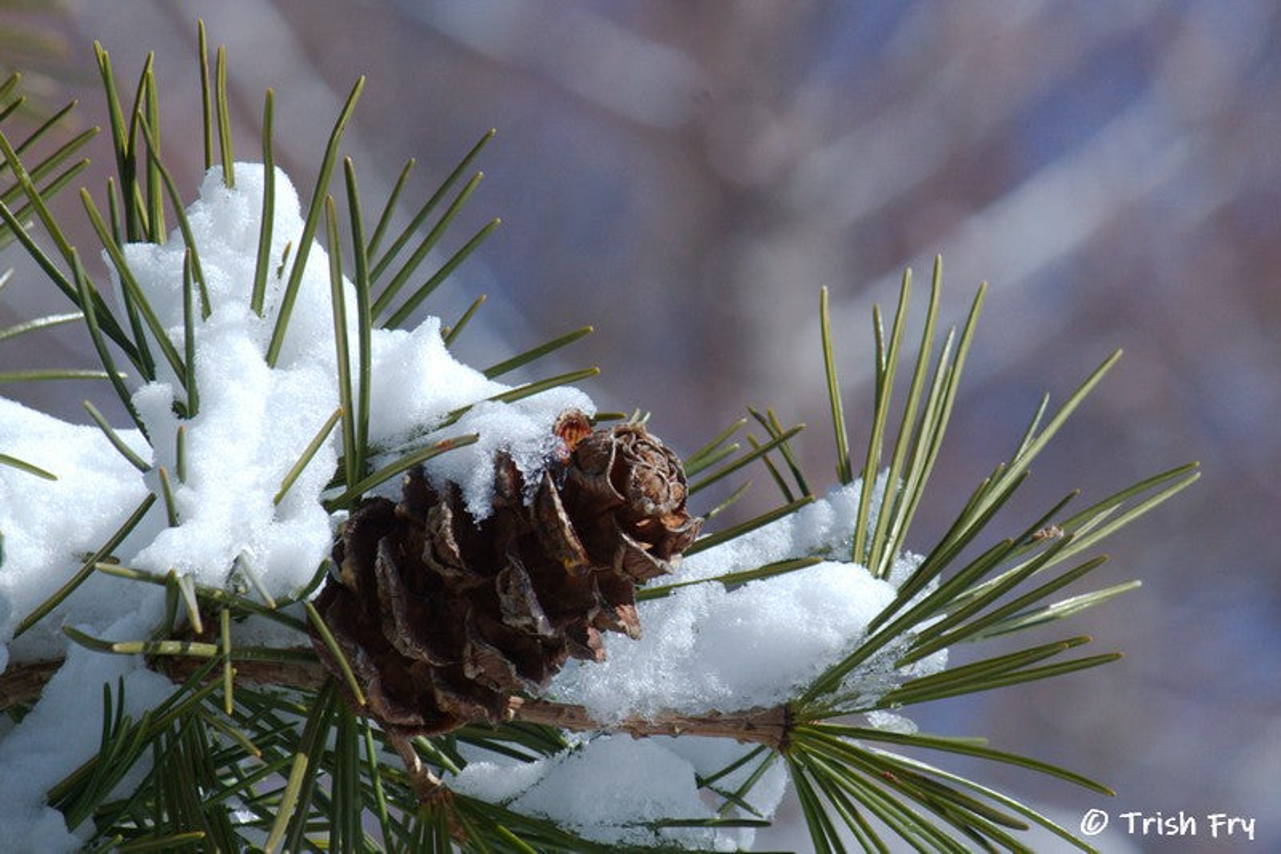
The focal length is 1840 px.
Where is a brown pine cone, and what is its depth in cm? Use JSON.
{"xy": [501, 577], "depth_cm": 21.7}
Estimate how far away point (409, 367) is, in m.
0.232
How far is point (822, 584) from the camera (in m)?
0.250
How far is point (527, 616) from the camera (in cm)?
21.4
